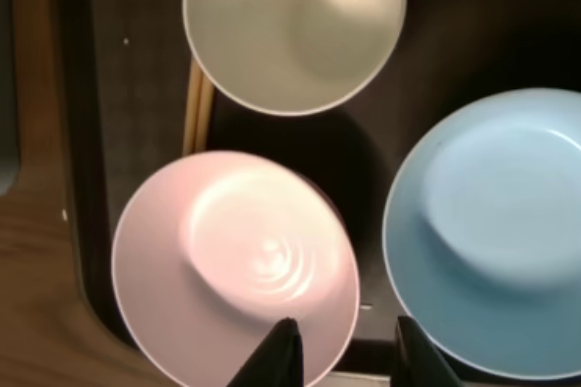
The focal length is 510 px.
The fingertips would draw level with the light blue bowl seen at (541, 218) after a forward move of 14 cm.
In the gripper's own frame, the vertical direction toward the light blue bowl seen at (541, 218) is down.
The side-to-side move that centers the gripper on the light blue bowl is 9 cm to the right.
